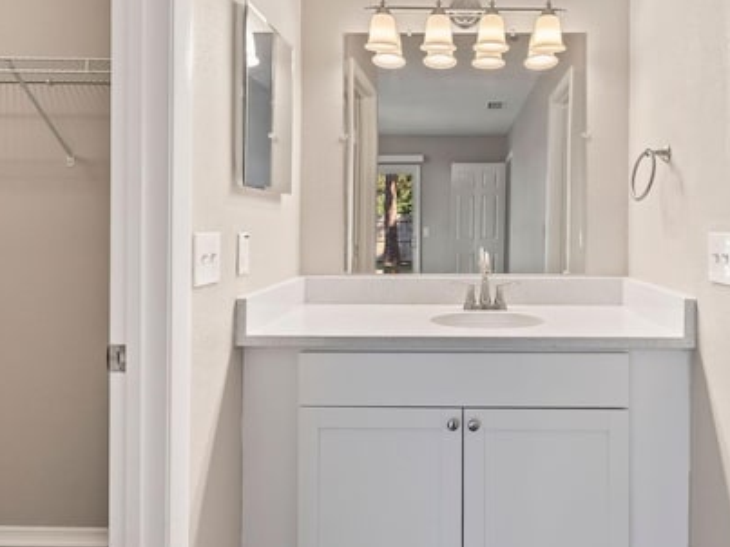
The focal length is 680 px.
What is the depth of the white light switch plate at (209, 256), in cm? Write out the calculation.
Edge pixels: (206, 231), (206, 286)
Actual span ~ 11.8 cm
Span in the image = 286 - 231 = 55 px
Depth = focal length * actual span / span in the image = 680 * 11.8 / 55 = 145.9 cm
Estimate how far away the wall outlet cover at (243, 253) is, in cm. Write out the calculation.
Edge pixels: (243, 231), (243, 276)
Actual span ~ 11.3 cm
Span in the image = 276 - 231 = 45 px
Depth = focal length * actual span / span in the image = 680 * 11.3 / 45 = 170.8 cm
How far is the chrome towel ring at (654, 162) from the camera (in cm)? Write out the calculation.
Edge pixels: (669, 146), (632, 199)
Actual span ~ 18.6 cm
Span in the image = sqrt((669 - 632)**2 + (199 - 146)**2) = 65 px
Depth = focal length * actual span / span in the image = 680 * 18.6 / 65 = 194.6 cm
